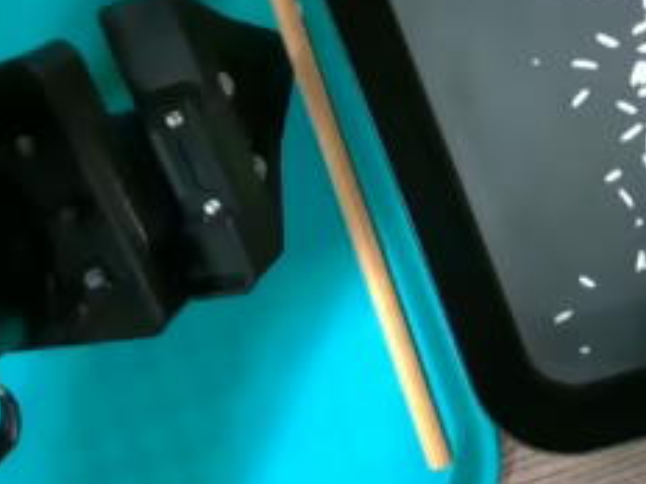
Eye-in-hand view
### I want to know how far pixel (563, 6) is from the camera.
Roughly 271 mm.

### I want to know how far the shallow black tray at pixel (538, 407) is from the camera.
Roughly 279 mm.

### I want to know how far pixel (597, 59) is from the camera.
Roughly 269 mm.

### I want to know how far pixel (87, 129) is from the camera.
Roughly 186 mm.

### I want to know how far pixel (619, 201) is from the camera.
Roughly 271 mm.

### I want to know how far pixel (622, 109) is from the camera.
Roughly 268 mm.

